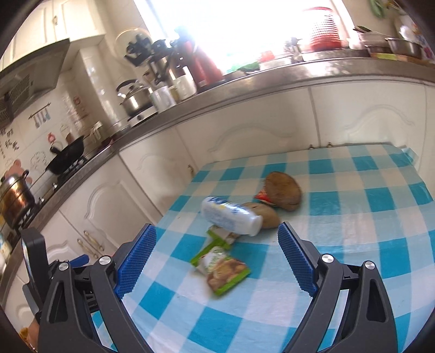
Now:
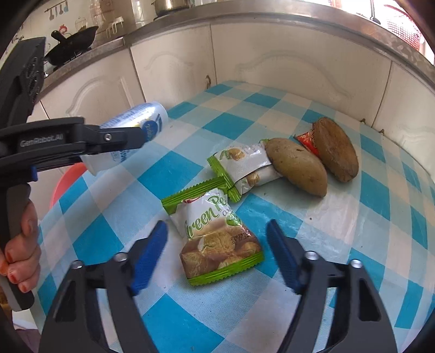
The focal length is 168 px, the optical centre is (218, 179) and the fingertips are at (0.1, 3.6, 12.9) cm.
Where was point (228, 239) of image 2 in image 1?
[227, 266]
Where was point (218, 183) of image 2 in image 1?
[216, 243]
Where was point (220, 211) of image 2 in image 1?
[220, 256]
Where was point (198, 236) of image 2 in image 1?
[212, 270]
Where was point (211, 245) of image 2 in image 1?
[220, 272]
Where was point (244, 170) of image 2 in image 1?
[227, 231]
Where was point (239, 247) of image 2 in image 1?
[234, 269]
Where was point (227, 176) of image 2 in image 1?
[219, 238]
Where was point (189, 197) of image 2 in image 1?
[203, 254]
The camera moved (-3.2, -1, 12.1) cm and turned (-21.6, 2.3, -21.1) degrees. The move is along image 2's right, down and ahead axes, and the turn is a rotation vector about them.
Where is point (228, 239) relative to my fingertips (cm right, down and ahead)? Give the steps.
In image 1: (227, 266)
Lens distortion: too large to triangulate
Depth ≈ 11.2 cm
Right of the camera = (x − centre x) × depth ÷ focal length = (228 − 218) × 11.2 ÷ 168 = 0.7 cm
Down from the camera = (y − centre y) × depth ÷ focal length = (239 − 179) × 11.2 ÷ 168 = 4.0 cm
Offset = (right, down, depth) − fingertips = (0.7, 4.0, 11.2) − (0.1, 3.6, 12.9) = (0.6, 0.4, -1.7) cm
Between the fingers? yes
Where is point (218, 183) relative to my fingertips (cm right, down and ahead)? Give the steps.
In image 1: (216, 243)
Lens distortion: too large to triangulate
Depth ≈ 14.6 cm
Right of the camera = (x − centre x) × depth ÷ focal length = (218 − 218) × 14.6 ÷ 168 = 0.0 cm
Down from the camera = (y − centre y) × depth ÷ focal length = (183 − 179) × 14.6 ÷ 168 = 0.3 cm
Offset = (right, down, depth) − fingertips = (0.0, 0.3, 14.6) − (0.1, 3.6, 12.9) = (-0.1, -3.3, 1.7) cm
Between the fingers? no
